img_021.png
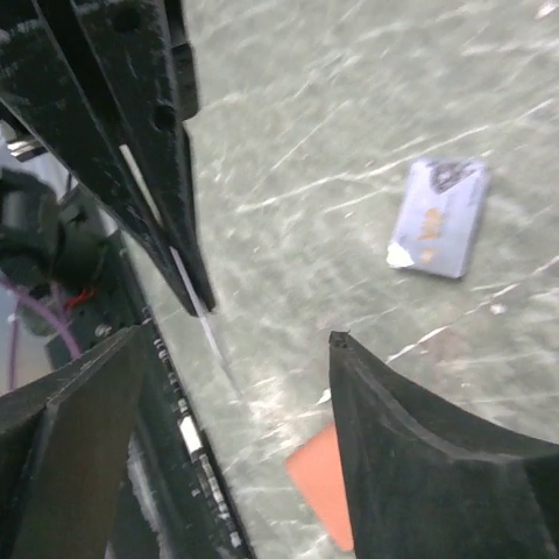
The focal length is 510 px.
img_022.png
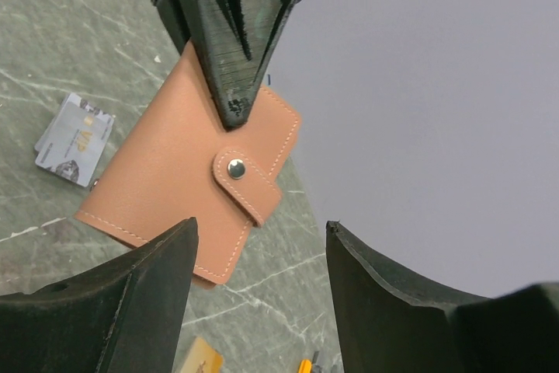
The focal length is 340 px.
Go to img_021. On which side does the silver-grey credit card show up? right
